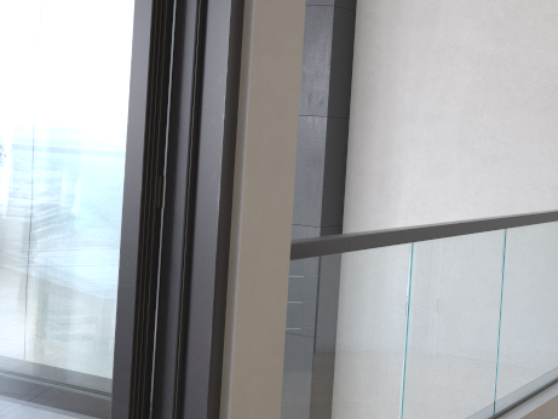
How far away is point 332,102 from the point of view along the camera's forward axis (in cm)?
711

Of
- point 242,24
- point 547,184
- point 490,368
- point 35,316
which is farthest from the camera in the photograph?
point 547,184

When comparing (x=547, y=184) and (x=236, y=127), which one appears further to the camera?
(x=547, y=184)

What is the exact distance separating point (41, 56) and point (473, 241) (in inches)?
85.7

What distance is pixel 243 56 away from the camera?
267cm

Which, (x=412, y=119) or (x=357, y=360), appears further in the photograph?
(x=412, y=119)

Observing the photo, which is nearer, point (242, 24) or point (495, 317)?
point (242, 24)

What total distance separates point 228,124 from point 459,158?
448cm

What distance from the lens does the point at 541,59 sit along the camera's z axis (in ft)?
21.7

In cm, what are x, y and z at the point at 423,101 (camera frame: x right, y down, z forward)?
(96, -72, 706)

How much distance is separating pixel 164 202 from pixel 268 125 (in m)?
0.33

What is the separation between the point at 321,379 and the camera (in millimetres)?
3330

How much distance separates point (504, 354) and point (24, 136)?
2.73 meters

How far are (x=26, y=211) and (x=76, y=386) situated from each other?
472 mm

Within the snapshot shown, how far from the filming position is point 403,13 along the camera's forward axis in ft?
23.3

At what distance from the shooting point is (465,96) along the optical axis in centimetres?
690

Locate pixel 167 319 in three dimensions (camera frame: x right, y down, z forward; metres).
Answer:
(-0.28, 0.27, 2.73)

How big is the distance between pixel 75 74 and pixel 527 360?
3.10 meters

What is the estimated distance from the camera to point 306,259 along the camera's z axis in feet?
10.4

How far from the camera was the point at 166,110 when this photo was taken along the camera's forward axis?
8.92 ft

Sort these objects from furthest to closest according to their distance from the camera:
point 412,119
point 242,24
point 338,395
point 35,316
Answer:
point 412,119 → point 338,395 → point 35,316 → point 242,24

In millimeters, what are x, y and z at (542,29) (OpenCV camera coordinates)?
(1655, -1127, 6618)

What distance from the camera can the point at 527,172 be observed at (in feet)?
22.0
